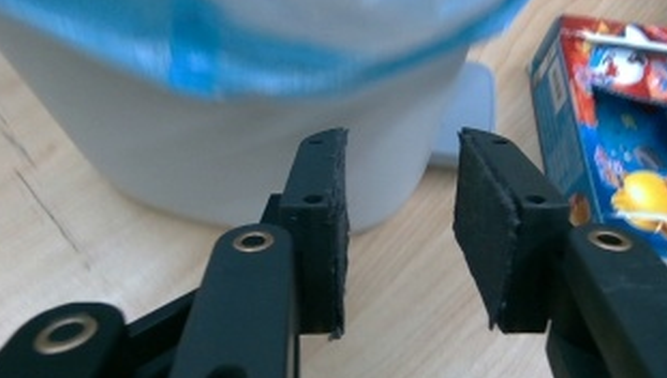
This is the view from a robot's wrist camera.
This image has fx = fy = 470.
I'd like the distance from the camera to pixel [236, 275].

7.0 centimetres or so.

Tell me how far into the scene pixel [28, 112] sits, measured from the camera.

27.1 centimetres from the camera.

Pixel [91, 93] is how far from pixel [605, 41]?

That's roughly 25.9 centimetres.

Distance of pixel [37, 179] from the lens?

24.7 centimetres, roughly.

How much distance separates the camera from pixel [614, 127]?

The depth is 27.0 centimetres.

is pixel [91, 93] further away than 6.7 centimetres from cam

Yes

